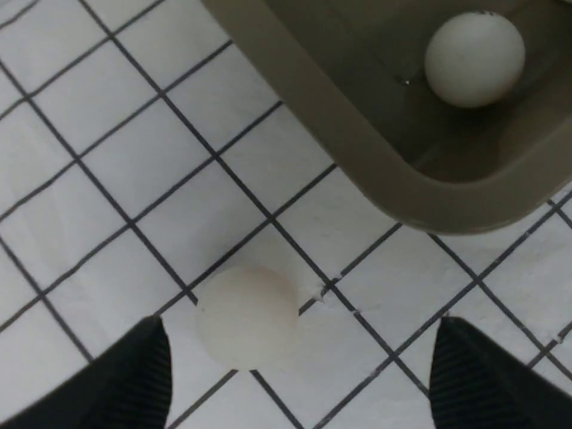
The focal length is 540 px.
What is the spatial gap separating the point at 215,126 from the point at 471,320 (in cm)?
14.2

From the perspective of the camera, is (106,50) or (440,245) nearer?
(440,245)

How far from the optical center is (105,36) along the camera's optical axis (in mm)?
262

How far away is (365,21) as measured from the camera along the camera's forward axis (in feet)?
0.843

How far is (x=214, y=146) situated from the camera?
24.8 centimetres

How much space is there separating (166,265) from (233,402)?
65mm

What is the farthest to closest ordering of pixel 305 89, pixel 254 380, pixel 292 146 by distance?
pixel 292 146 > pixel 254 380 > pixel 305 89

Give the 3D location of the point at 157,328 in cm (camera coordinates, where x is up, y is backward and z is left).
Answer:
(-2.3, -10.8, 2.6)

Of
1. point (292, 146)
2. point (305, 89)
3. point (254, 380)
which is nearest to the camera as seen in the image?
point (305, 89)

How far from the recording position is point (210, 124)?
0.251 metres

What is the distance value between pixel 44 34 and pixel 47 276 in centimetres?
11.8

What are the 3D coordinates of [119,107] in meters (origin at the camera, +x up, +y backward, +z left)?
(0.050, -0.254, 0.078)

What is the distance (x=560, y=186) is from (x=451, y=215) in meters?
0.032

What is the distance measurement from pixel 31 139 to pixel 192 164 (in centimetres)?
7.6

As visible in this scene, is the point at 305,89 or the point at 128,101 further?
the point at 128,101

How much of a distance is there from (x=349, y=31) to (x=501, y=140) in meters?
0.092

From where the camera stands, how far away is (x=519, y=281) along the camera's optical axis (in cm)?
23.1

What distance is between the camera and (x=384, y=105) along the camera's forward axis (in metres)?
0.247

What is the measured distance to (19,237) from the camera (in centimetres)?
24.0

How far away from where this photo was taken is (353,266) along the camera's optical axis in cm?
23.4

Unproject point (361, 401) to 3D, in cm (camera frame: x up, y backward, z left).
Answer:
(-7.7, -22.1, -3.1)

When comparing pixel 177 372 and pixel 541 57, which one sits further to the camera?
pixel 541 57

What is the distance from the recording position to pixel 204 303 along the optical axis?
0.202 m
